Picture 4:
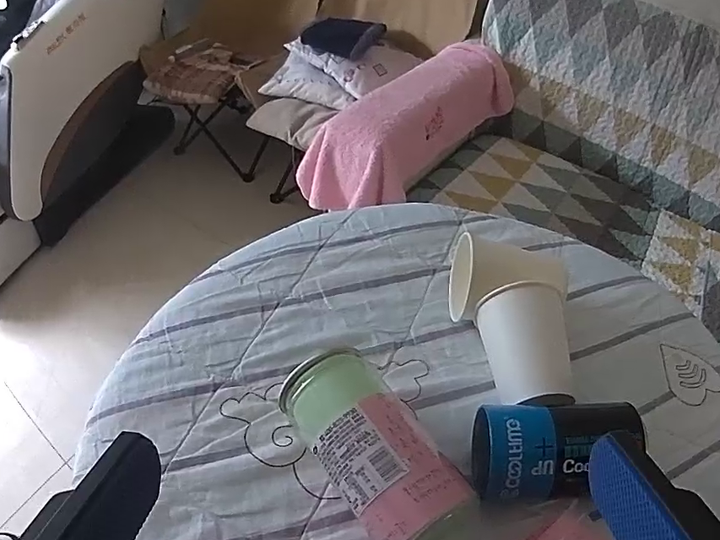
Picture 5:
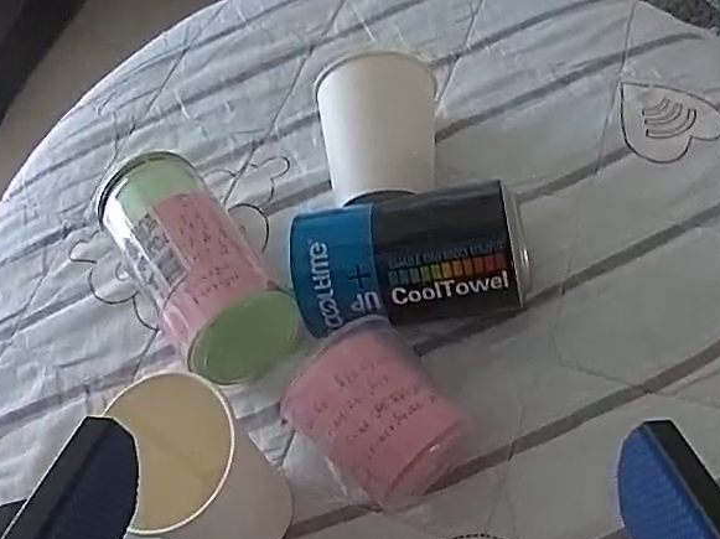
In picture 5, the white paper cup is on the left.
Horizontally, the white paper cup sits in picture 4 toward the right.
